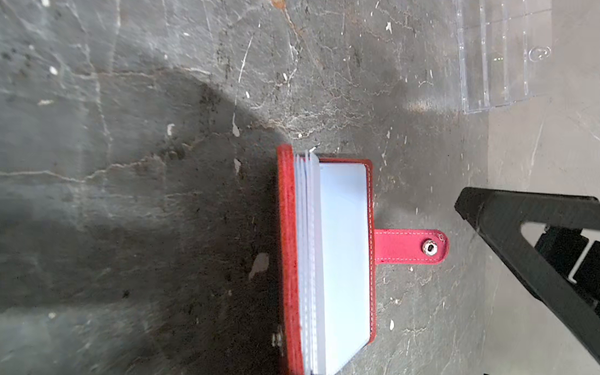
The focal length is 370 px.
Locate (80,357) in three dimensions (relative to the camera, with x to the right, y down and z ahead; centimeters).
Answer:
(-5.5, 4.0, 9.1)

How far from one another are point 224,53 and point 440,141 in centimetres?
30.9

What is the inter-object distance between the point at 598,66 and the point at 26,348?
0.851 meters

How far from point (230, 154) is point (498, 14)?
1.551ft

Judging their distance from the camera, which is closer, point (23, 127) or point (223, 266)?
point (23, 127)

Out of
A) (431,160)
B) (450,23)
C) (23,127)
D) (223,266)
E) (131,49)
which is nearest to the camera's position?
(23,127)

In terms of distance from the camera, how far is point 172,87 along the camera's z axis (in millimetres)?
115

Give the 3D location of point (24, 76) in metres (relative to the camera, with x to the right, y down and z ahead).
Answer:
(-0.062, -0.023, 0.083)

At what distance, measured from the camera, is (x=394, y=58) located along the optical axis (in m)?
0.274

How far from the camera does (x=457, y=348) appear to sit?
0.451 m

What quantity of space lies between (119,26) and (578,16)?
0.841 metres

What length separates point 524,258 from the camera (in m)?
0.144

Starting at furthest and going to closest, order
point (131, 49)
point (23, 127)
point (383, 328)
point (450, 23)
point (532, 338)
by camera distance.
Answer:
1. point (532, 338)
2. point (450, 23)
3. point (383, 328)
4. point (131, 49)
5. point (23, 127)

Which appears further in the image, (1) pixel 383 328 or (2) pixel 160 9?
(1) pixel 383 328

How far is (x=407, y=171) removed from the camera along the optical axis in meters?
0.299

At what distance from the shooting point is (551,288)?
13.9cm

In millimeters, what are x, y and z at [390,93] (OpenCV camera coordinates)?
(65, -64, 266)

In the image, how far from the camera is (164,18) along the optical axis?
11.3cm

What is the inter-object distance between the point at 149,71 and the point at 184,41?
17 mm

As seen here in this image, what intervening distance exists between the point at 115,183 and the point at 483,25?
1.646 feet

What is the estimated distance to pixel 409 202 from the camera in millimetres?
302

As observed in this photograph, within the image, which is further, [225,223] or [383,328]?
[383,328]

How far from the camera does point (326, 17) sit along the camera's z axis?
19.4 cm
